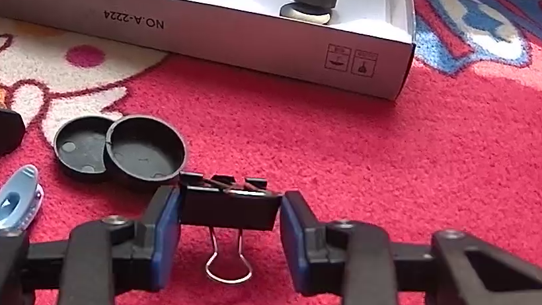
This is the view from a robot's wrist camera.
Is the black round disc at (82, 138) most distant from the left or right edge of the photo?
Answer:
Right.
Which side of the photo is the light blue clip not on, right or left?
Answer:
Right.
After turning the picture upside down, would the black round disc end up nearer the bottom edge than the light blue clip?
Answer:
Yes.
